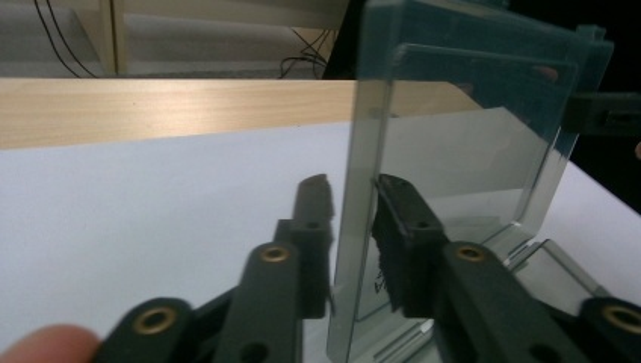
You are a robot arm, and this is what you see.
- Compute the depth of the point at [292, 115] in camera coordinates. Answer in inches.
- Around 13.3 inches.
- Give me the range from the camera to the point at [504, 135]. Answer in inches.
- Around 7.5 inches.
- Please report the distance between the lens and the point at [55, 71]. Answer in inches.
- Around 46.1 inches.
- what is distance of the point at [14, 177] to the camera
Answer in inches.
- Around 6.6 inches.
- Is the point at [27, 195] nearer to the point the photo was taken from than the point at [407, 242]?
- No.
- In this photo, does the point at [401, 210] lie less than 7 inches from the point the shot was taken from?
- Yes.
